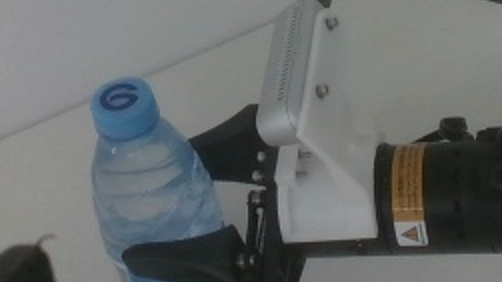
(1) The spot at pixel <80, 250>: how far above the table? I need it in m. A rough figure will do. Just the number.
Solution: 0.00
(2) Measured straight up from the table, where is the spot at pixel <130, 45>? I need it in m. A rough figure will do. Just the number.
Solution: 0.03
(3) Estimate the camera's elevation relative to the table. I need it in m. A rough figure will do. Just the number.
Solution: 0.48
